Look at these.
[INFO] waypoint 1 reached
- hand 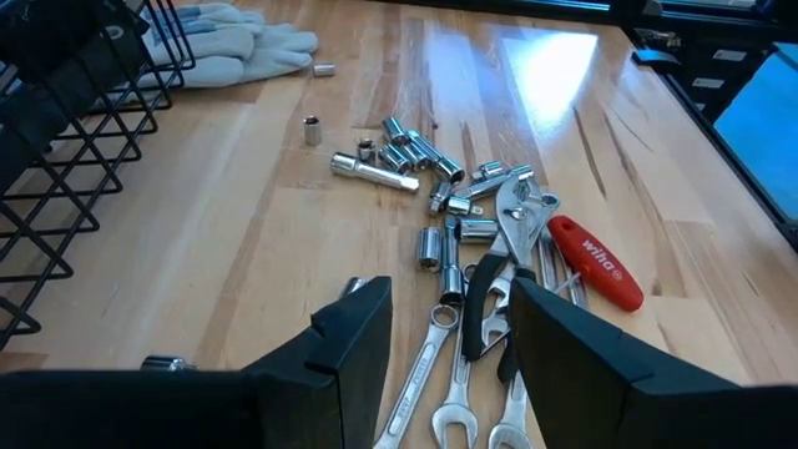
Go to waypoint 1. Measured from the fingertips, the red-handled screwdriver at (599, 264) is 0.19 metres away.
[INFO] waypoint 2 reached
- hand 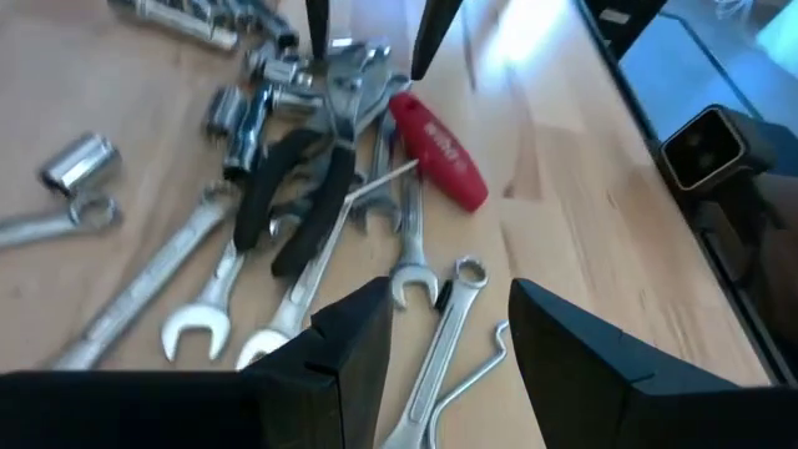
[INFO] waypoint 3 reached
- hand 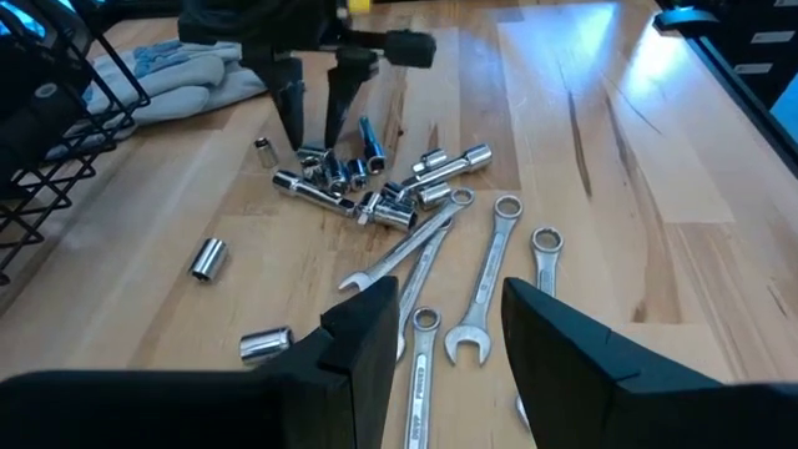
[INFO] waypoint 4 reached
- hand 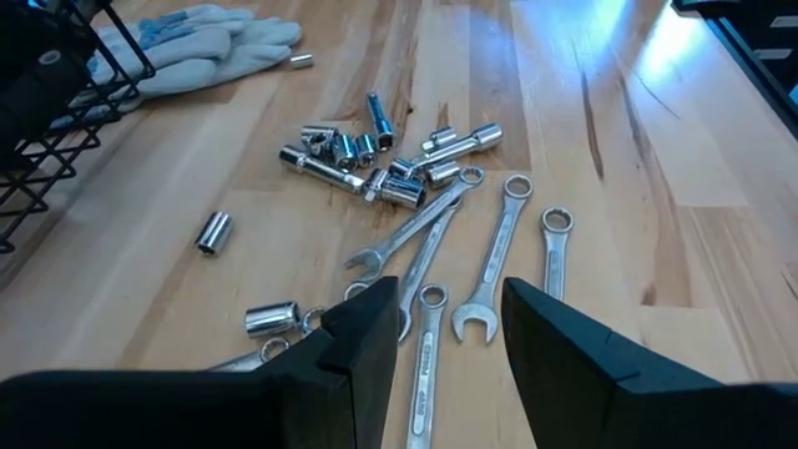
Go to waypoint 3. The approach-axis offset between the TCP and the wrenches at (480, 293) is 0.11 metres.
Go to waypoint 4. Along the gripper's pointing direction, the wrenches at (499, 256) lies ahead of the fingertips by 0.12 metres.
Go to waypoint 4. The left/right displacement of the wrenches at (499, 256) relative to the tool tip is 0.05 metres to the right.
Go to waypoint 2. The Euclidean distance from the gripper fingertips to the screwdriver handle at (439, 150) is 0.12 metres.
